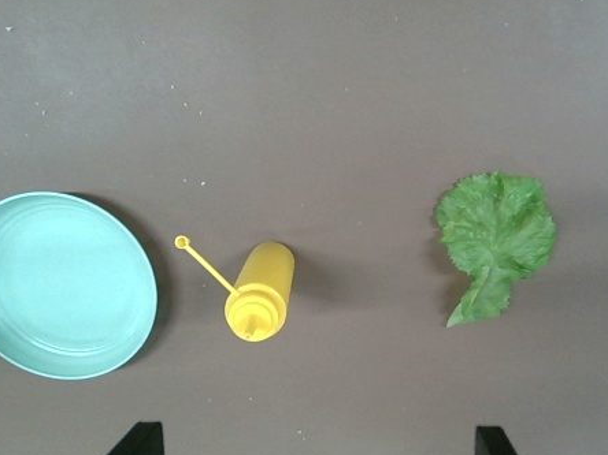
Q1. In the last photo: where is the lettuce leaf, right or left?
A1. right

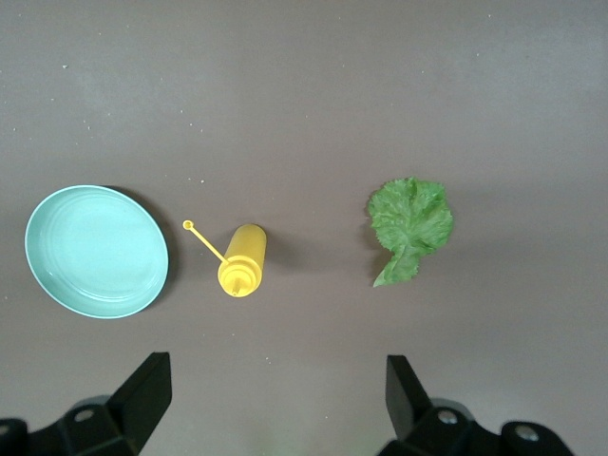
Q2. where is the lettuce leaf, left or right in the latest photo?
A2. right

